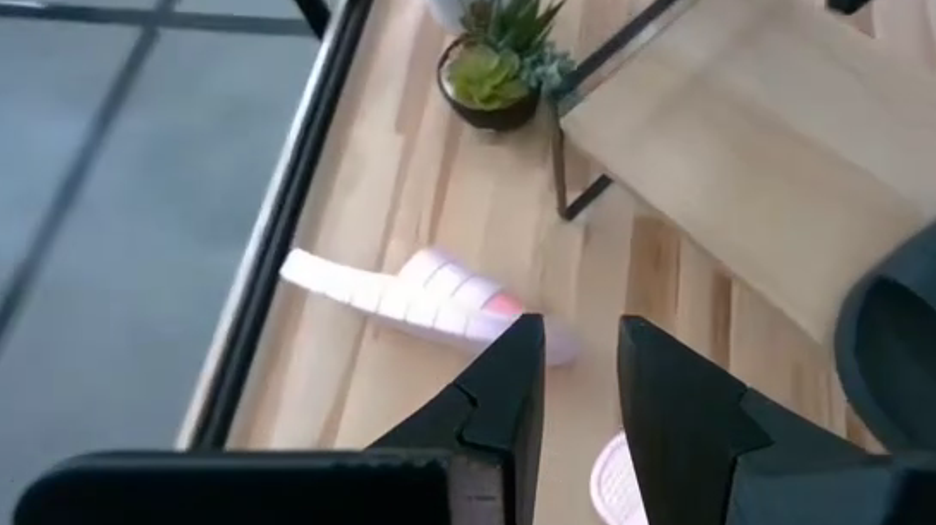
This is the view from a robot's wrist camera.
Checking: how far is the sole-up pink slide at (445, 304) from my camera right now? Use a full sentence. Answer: Along the camera's viewing axis, the sole-up pink slide at (445, 304) is 39.2 cm out.
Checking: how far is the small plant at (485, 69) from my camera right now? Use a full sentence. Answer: Along the camera's viewing axis, the small plant at (485, 69) is 49.4 cm out.
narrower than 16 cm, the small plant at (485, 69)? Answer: yes
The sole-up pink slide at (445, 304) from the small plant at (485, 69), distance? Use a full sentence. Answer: The direct distance between the sole-up pink slide at (445, 304) and the small plant at (485, 69) works out to 22.4 cm.
